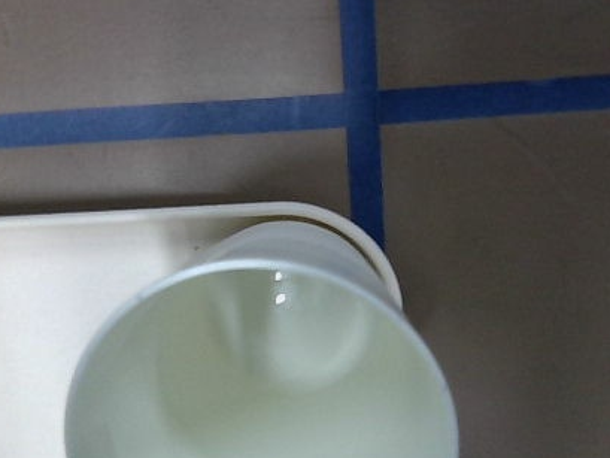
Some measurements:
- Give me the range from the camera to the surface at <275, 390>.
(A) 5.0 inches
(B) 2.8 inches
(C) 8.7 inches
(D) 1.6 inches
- C
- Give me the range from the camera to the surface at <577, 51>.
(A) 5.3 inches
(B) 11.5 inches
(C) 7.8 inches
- C
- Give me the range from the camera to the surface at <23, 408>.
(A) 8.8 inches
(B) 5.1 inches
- A
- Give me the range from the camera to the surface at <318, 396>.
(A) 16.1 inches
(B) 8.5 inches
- B
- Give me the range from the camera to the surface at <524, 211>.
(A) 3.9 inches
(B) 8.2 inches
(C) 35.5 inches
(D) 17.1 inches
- B
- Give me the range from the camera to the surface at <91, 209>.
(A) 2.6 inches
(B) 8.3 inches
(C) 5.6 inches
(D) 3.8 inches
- B
